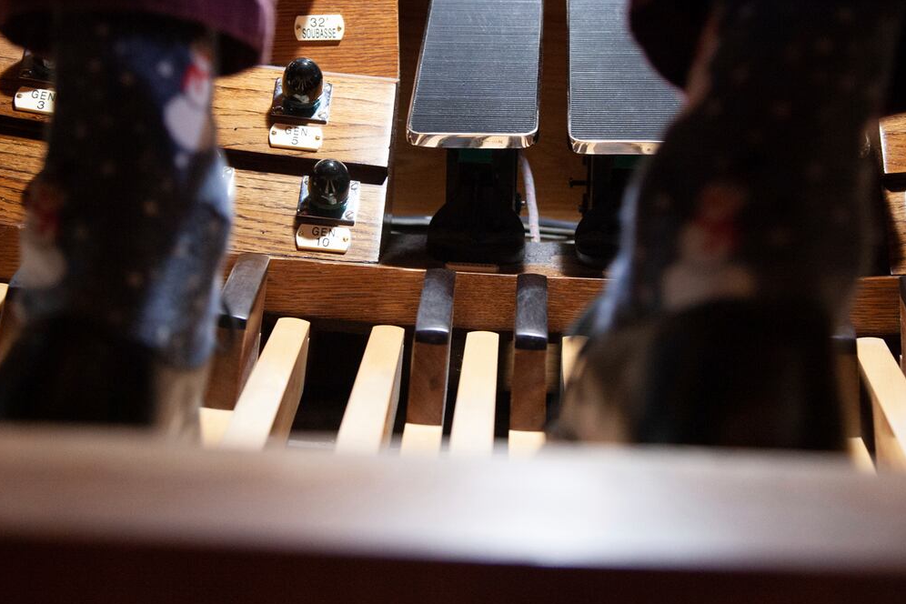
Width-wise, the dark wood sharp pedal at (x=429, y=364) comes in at 2 cm.
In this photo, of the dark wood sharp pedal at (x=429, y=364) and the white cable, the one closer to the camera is the dark wood sharp pedal.
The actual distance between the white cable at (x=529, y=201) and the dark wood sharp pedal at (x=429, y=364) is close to 29 cm.
